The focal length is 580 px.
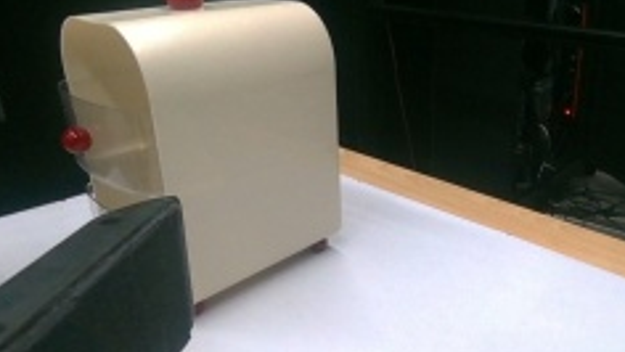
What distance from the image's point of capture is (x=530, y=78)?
205.9 cm

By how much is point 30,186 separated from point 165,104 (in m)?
1.052

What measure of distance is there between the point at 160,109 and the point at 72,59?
12.3cm

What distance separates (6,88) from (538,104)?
164.9 cm

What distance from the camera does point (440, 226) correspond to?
1.811 feet

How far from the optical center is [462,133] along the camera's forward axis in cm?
182.8

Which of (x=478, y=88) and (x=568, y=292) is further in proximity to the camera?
(x=478, y=88)

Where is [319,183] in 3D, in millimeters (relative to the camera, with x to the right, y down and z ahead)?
(7, 7, 488)

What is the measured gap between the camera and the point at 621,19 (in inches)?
75.75

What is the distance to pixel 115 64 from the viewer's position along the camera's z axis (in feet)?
1.564

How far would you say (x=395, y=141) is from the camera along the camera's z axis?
1.812 meters

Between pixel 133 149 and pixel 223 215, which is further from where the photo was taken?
pixel 223 215

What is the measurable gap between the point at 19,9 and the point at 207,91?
99.5cm

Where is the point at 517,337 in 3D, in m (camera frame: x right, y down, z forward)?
(0.145, 0.114, 0.389)

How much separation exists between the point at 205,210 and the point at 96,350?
35.2cm

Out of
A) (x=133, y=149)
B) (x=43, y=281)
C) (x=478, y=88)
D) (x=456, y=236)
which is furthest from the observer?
(x=478, y=88)

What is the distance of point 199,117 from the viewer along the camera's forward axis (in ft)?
1.299

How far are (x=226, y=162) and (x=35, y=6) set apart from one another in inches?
39.34

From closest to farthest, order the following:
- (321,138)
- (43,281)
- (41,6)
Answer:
1. (43,281)
2. (321,138)
3. (41,6)

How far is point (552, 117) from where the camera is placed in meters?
2.155

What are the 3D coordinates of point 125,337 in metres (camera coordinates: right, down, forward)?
(-0.023, 0.020, 0.075)

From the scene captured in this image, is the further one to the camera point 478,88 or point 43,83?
point 478,88

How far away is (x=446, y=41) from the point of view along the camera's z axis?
173.8cm
